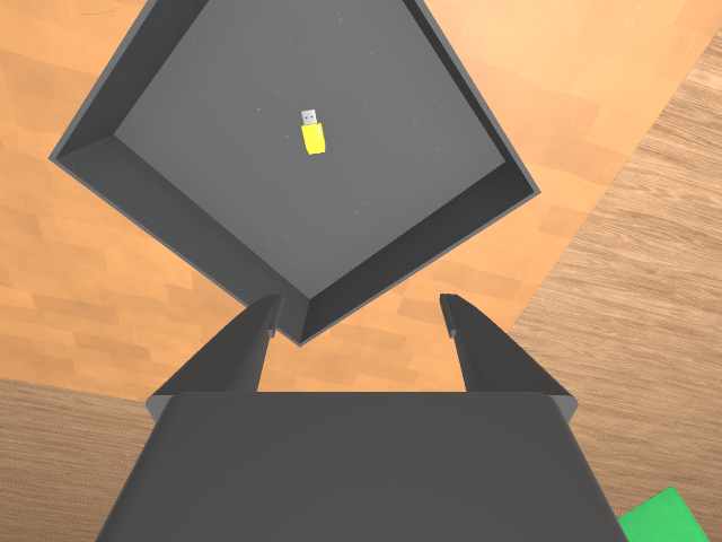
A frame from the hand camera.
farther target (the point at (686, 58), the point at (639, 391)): the point at (639, 391)
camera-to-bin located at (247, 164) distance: 351 mm
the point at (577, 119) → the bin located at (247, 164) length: 310 mm
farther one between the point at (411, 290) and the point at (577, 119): the point at (411, 290)
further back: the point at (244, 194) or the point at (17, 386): the point at (17, 386)
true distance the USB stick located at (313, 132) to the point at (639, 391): 2087 mm
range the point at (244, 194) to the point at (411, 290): 221 mm
